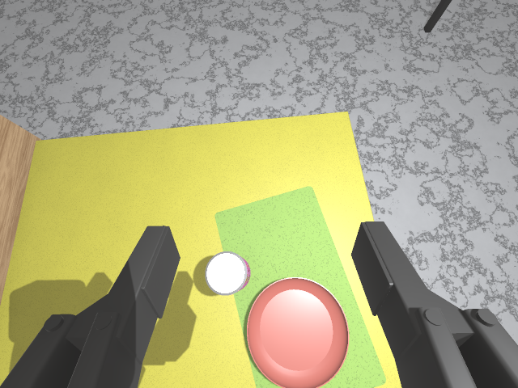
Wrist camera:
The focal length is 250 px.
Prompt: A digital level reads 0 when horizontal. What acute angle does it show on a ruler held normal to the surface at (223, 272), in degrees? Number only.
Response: 90

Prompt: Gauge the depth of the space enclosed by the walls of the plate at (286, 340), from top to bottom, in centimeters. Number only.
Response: 2

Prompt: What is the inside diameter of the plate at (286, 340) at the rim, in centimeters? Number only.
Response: 19

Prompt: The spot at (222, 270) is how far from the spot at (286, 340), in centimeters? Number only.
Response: 20

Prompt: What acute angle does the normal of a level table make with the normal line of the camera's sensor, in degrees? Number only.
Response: 18

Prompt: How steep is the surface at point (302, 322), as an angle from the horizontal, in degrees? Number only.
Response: 0

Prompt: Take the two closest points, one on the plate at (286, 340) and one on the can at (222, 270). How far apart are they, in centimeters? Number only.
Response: 3

